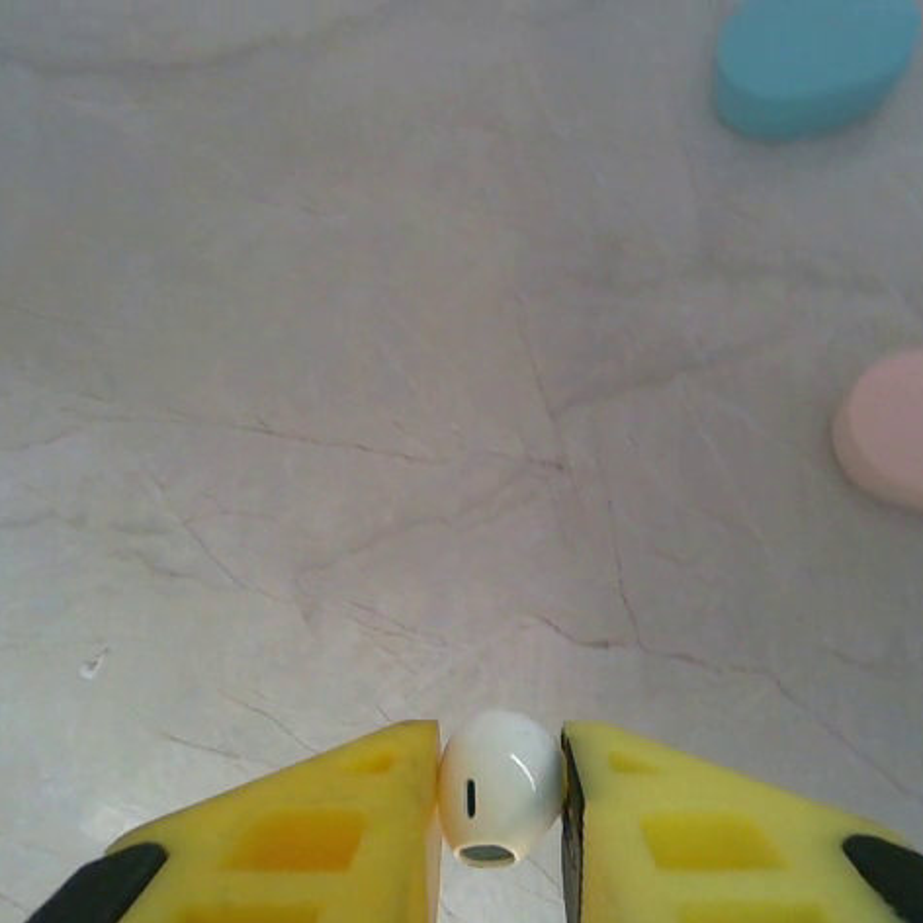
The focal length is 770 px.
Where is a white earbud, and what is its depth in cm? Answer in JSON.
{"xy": [499, 787], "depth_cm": 8.0}
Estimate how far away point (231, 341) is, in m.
0.262
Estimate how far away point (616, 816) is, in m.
0.067
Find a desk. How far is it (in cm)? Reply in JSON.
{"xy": [264, 392], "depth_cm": 25.5}
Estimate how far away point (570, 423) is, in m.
0.237
